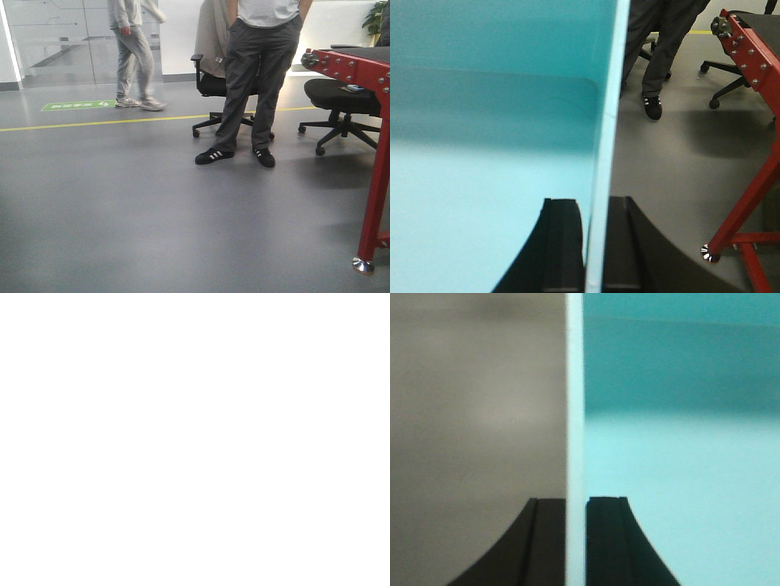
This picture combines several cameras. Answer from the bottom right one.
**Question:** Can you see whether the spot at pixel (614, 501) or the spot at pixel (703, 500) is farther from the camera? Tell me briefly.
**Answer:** Probably the spot at pixel (703, 500).

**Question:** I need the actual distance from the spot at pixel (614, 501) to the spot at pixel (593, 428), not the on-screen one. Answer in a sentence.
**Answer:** That's roughly 32.3 cm.

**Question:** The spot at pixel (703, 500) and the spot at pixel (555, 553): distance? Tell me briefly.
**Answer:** Estimated: 26.6 cm.

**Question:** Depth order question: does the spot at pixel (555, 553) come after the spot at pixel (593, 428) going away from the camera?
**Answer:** no

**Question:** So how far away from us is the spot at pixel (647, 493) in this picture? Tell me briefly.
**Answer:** Roughly 33.5 cm from the viewpoint.

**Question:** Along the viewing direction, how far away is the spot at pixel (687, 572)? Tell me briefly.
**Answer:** 27.1 cm from the camera.

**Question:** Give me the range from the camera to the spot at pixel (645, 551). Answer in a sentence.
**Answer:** I'd estimate 8.9 cm.

